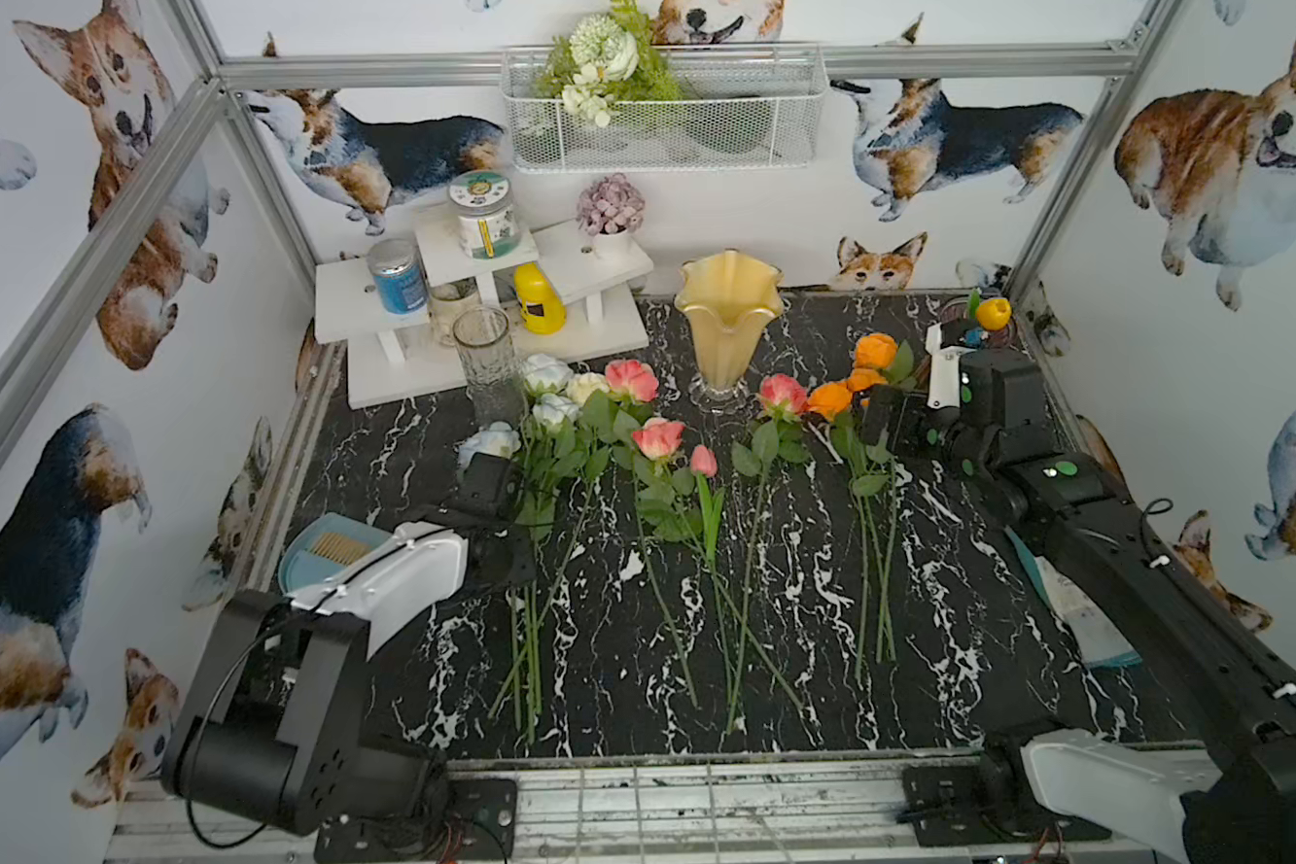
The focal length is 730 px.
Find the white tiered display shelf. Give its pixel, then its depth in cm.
(554, 294), 105.5 cm
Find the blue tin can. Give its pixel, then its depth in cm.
(399, 270), 94.7 cm
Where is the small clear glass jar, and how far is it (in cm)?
(449, 299), 111.5 cm
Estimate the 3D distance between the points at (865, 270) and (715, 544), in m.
0.58
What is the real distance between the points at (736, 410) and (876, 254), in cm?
39.0
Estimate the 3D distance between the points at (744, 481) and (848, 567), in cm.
17.4
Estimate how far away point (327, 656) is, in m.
0.45
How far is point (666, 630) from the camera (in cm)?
88.1
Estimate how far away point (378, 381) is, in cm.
111.7
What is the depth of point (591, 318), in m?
1.18
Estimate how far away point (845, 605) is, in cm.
89.8
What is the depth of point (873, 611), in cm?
89.1
